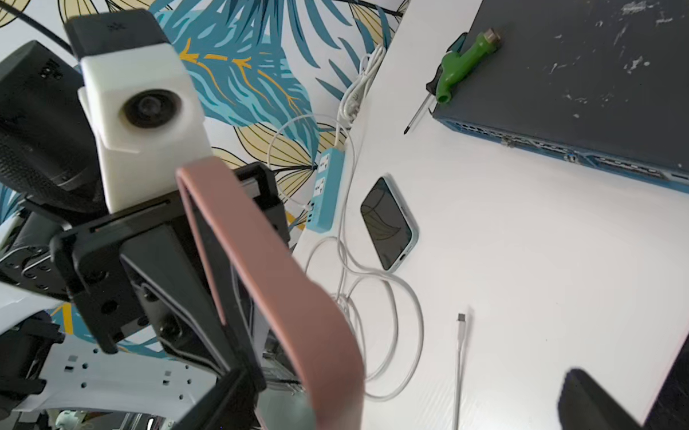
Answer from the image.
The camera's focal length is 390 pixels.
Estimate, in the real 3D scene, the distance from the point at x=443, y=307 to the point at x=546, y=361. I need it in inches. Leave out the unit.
5.4
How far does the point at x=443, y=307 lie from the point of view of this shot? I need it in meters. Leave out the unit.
0.459
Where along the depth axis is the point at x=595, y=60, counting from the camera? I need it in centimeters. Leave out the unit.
31.7
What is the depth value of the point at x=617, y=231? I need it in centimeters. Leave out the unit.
30.9
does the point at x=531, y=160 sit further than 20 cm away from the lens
Yes
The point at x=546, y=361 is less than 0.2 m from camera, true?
No
